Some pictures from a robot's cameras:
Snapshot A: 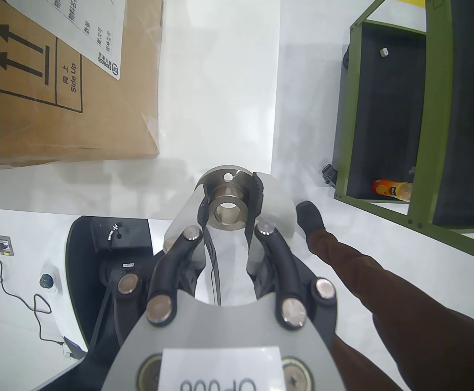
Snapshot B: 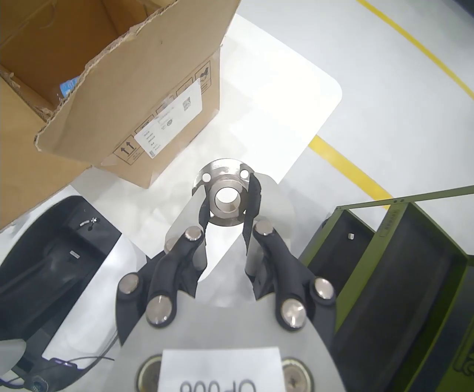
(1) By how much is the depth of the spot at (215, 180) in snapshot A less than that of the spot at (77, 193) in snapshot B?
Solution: 56.8 cm
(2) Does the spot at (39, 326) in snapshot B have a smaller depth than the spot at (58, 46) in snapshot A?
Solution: no
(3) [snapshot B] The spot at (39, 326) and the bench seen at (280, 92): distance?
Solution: about 100.4 cm
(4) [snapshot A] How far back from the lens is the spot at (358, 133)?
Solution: about 64.1 cm
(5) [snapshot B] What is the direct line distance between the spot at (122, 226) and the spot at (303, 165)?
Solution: about 97.4 cm
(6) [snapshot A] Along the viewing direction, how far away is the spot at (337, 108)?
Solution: about 73.2 cm
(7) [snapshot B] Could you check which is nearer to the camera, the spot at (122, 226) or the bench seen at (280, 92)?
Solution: the spot at (122, 226)
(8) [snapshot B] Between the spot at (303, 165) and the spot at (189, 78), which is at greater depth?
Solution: the spot at (303, 165)
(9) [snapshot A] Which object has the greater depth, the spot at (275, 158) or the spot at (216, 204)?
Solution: the spot at (275, 158)
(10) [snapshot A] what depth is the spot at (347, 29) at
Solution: about 67.7 cm
